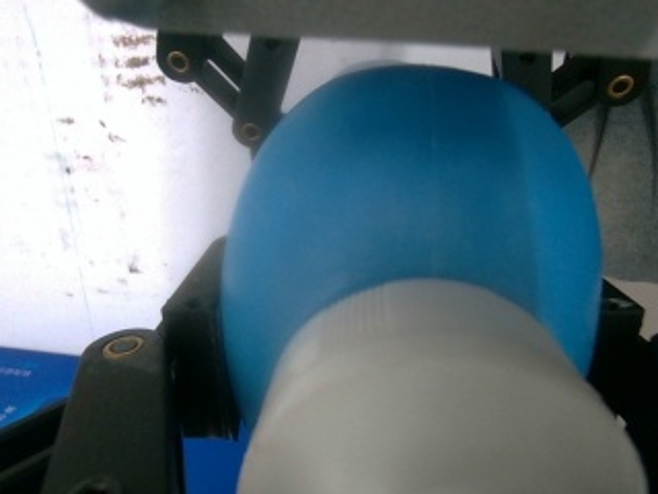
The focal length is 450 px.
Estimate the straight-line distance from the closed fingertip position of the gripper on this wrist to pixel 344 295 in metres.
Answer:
0.039

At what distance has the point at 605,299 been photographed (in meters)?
0.095

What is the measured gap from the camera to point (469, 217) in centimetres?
7.5

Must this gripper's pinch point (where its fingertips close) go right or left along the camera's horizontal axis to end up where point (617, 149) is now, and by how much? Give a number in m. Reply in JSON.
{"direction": "right", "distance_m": 0.222}

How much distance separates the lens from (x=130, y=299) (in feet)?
1.062

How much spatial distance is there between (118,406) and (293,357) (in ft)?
0.101

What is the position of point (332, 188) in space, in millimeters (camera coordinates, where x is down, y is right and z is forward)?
(-10, 1, 80)

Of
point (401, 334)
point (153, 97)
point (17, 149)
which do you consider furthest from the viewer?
point (17, 149)

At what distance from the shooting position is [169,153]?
0.915 ft

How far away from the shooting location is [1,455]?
0.077m

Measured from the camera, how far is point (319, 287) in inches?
3.07

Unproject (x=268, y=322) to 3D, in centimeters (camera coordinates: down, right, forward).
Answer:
(1.4, -1.1, 8.4)

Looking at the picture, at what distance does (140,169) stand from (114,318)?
11.8cm

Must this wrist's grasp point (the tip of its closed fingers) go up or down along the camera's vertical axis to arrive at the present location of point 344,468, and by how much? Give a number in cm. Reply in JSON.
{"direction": "down", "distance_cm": 1.8}

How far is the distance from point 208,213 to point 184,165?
33 mm

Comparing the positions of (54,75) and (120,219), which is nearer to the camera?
(54,75)

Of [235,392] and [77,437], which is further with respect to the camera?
[235,392]

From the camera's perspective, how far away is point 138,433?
66 mm

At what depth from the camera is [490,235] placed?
0.075 meters

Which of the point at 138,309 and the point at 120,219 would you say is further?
the point at 138,309

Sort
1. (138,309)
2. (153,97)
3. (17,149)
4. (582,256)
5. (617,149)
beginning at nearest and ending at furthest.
(582,256)
(153,97)
(17,149)
(138,309)
(617,149)

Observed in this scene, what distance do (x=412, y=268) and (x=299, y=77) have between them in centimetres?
20.8

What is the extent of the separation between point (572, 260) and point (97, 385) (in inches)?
3.40

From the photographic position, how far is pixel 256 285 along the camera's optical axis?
0.285ft

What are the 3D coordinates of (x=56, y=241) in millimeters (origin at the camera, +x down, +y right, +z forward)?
(-4, -189, 312)

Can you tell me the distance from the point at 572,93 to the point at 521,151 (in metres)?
0.029

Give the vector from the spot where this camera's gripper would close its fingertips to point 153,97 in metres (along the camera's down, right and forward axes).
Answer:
(-0.096, -0.116, 0.153)
